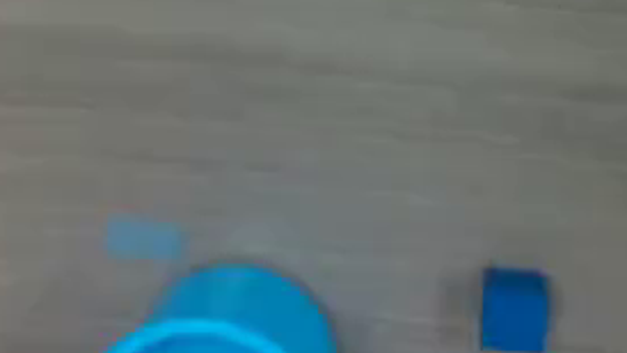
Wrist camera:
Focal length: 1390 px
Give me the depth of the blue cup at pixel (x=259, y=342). 0.520 meters.
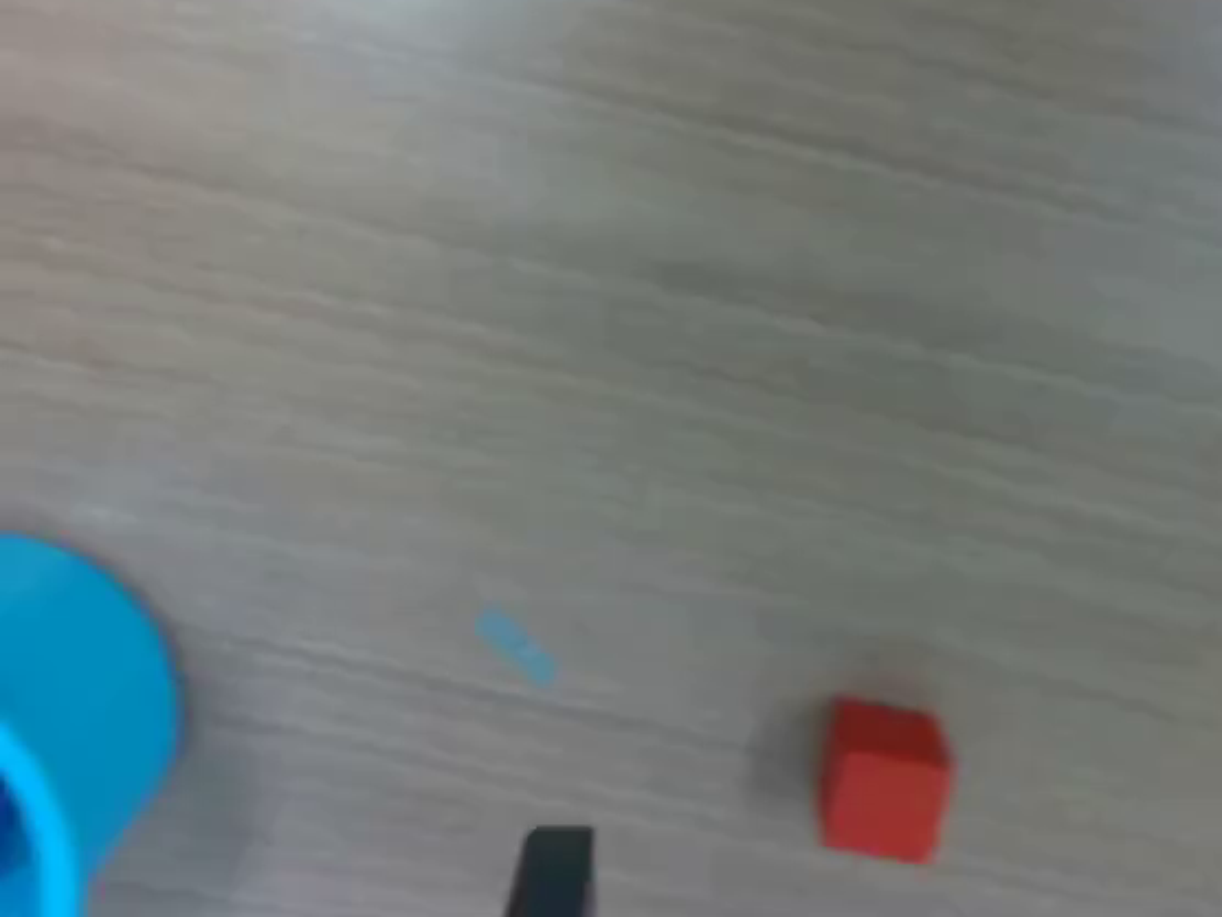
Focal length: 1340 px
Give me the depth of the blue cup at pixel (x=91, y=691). 0.280 meters.
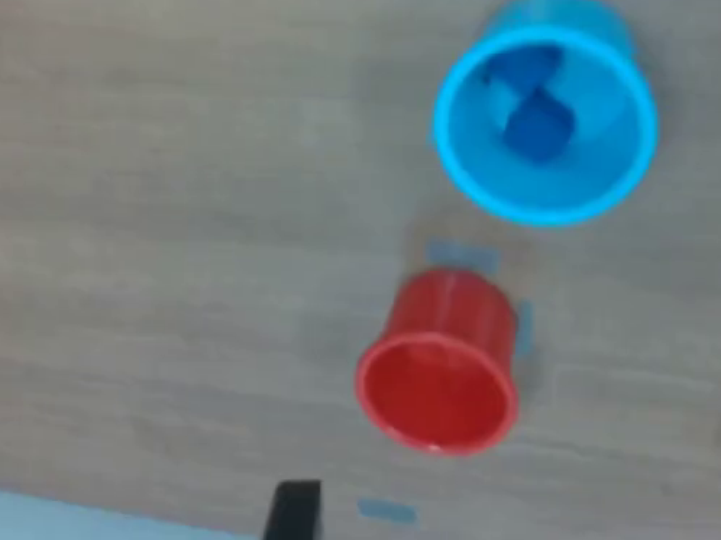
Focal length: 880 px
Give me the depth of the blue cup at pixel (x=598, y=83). 0.454 meters.
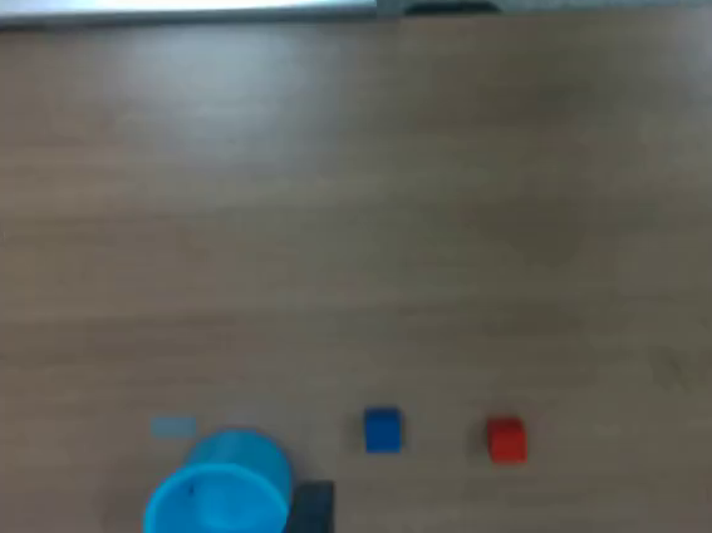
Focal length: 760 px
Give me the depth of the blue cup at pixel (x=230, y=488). 0.590 meters.
